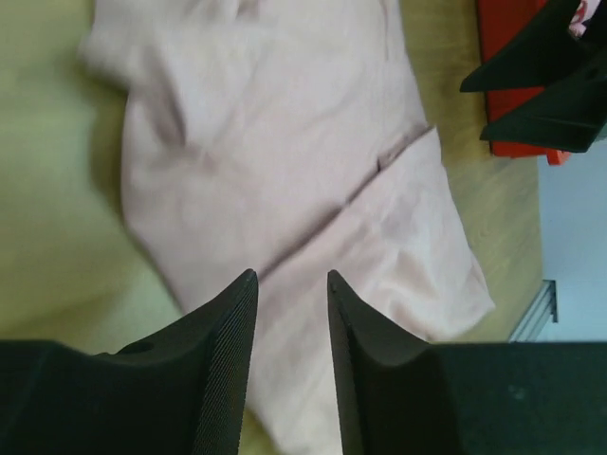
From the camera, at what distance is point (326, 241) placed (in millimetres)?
234

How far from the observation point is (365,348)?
73 mm

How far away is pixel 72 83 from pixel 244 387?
0.456ft

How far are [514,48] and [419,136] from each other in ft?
0.35

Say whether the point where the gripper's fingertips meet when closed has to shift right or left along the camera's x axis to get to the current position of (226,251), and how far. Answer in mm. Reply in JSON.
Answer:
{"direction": "left", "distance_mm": 38}

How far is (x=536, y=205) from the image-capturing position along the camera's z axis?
63.6 centimetres

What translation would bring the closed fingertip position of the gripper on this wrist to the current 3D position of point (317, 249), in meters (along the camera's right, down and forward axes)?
(0.013, -0.008, 0.082)

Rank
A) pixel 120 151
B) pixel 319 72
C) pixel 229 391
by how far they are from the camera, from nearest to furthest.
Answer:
pixel 229 391, pixel 120 151, pixel 319 72

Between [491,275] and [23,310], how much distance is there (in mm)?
507

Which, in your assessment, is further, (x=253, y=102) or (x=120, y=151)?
(x=253, y=102)

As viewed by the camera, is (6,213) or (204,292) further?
(204,292)

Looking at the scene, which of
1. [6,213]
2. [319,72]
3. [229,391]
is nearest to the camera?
[229,391]

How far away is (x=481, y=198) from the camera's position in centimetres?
46.1

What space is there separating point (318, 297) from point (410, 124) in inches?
7.64

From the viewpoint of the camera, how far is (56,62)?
0.15m

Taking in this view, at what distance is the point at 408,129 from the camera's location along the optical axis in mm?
335

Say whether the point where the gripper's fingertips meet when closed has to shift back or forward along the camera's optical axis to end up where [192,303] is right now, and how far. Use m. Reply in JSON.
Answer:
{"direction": "forward", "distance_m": 0.044}

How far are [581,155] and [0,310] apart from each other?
74.8cm

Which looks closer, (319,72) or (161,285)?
(161,285)

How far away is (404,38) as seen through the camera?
0.33m

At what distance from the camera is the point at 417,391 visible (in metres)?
0.04

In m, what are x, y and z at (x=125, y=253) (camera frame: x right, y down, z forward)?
(-0.082, 0.010, 0.169)

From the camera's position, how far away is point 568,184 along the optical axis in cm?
62.6

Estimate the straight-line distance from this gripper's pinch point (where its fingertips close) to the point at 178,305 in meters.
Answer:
0.07

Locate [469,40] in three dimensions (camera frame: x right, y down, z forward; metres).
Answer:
(0.189, -0.221, 0.423)

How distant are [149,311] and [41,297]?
1.77 inches

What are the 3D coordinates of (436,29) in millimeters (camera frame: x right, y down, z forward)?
(130, -202, 367)
